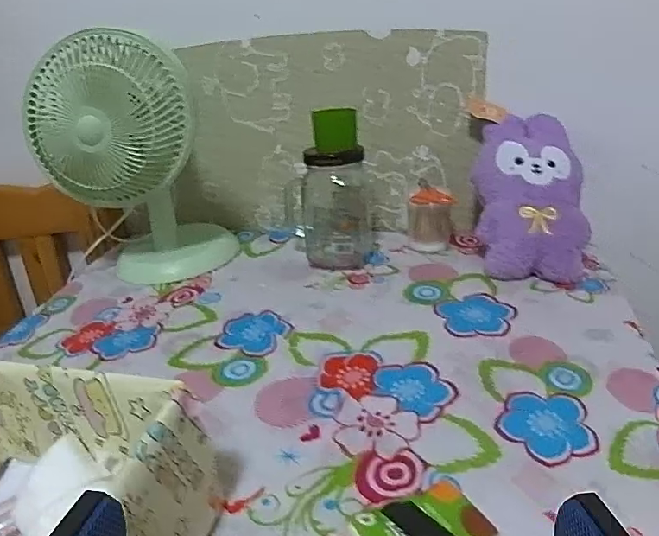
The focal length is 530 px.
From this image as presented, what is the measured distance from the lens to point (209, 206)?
802mm

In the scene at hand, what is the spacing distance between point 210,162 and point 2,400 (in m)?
0.522

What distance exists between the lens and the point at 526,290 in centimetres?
56.8

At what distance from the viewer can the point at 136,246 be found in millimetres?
719

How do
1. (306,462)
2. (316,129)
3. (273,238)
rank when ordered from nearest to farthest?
(306,462), (316,129), (273,238)

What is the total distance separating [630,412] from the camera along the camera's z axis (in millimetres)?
364

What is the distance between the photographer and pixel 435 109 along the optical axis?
0.683 metres

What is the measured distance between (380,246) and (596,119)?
1.136 ft

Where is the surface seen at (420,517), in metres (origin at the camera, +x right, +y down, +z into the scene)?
(0.050, 0.135, 0.266)

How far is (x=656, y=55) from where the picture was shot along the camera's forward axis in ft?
1.897

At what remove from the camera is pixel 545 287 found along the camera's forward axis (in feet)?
1.869

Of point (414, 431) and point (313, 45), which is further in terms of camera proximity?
point (313, 45)

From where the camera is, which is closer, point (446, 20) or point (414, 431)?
point (414, 431)

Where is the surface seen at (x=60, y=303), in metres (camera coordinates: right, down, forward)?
(-0.346, 0.037, 0.622)

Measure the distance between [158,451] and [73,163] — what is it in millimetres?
430

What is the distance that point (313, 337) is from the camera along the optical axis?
0.499 metres

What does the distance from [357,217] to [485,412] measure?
1.010ft

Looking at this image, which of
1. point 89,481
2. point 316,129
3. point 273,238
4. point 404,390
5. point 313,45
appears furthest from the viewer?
point 273,238

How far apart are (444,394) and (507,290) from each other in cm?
20.6

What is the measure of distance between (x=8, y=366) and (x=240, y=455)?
177 millimetres

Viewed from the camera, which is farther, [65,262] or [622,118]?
[65,262]

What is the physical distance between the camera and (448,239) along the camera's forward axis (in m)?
0.682

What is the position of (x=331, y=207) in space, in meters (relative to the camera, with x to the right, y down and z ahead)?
(0.002, -0.070, 0.613)
